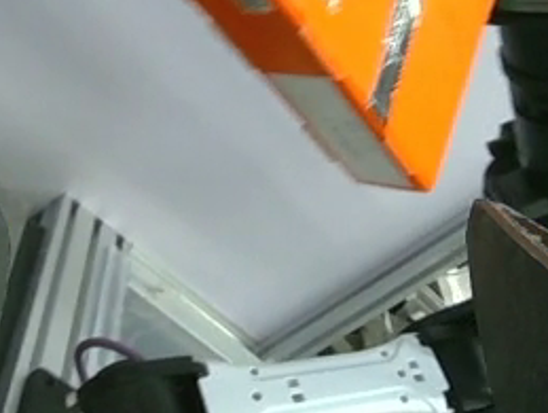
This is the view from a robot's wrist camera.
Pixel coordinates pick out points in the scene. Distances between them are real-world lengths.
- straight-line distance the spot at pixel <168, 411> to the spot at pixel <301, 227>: 0.370 metres
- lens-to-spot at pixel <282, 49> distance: 0.174 metres
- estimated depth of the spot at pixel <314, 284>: 0.891 metres
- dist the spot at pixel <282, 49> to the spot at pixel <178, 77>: 0.565 metres
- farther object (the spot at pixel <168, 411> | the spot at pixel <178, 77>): The spot at pixel <178, 77>
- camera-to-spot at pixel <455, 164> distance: 0.805 metres
